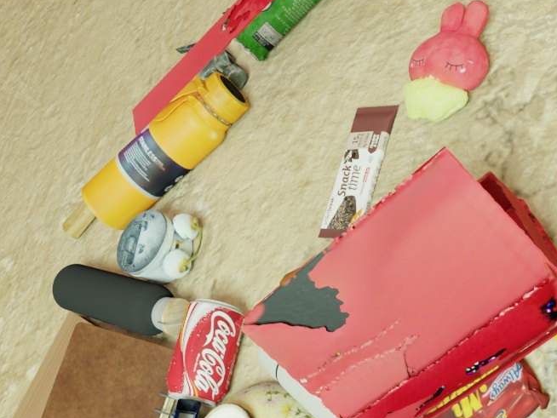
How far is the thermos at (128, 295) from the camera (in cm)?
92.7
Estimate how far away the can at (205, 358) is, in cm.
82.5
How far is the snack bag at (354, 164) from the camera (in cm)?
83.7
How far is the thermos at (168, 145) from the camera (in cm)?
97.3
